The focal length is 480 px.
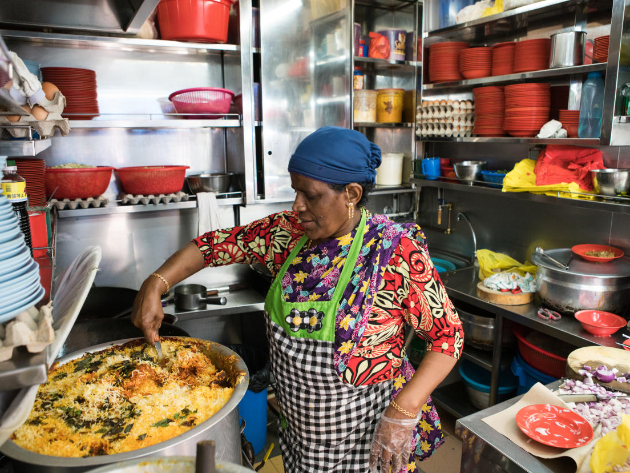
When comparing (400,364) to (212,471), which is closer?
(212,471)

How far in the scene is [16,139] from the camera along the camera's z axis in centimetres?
101

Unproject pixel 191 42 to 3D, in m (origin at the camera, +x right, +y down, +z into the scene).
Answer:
(-0.77, -1.21, 3.00)

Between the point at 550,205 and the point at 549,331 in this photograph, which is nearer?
the point at 549,331

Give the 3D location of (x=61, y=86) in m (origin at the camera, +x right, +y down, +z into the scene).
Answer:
(-1.40, -0.83, 2.66)

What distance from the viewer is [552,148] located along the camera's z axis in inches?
118

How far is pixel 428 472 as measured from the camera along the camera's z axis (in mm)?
2841

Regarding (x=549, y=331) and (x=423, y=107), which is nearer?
(x=549, y=331)

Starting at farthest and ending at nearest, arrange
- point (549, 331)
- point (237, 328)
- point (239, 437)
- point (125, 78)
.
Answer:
point (237, 328), point (125, 78), point (549, 331), point (239, 437)

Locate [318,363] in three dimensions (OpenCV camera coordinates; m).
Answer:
(0.01, 0.42, 1.59)

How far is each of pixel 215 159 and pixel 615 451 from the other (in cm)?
303

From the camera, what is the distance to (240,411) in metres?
2.80

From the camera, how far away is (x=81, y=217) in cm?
312

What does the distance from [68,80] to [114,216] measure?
922mm

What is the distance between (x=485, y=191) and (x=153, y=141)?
231cm

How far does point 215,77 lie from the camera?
11.4ft

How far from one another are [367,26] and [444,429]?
3244 mm

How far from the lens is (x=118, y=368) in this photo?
1.45 meters

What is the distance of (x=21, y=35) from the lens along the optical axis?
2.58m

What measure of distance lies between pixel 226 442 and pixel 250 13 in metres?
2.73

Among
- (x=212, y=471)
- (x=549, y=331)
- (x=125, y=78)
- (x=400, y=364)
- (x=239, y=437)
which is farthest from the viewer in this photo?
(x=125, y=78)

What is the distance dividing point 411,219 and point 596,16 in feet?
6.52

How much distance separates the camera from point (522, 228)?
346cm
